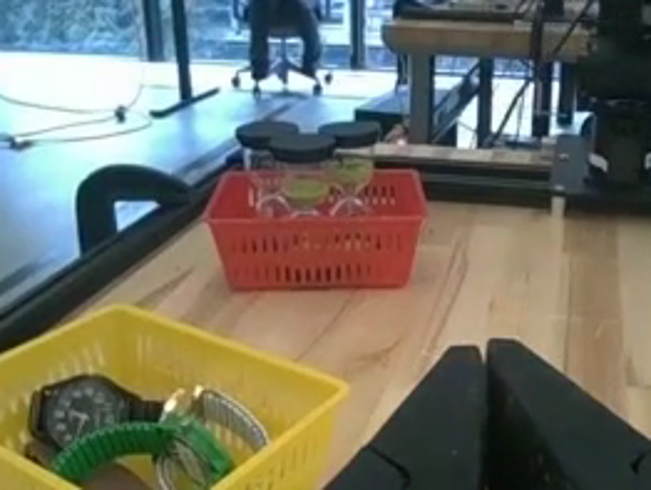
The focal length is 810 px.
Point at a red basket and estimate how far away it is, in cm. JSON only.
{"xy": [319, 232], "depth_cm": 54.6}
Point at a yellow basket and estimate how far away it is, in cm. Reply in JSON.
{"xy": [122, 431], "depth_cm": 34.3}
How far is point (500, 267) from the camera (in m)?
0.610
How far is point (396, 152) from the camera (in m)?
0.886
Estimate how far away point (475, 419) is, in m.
0.081
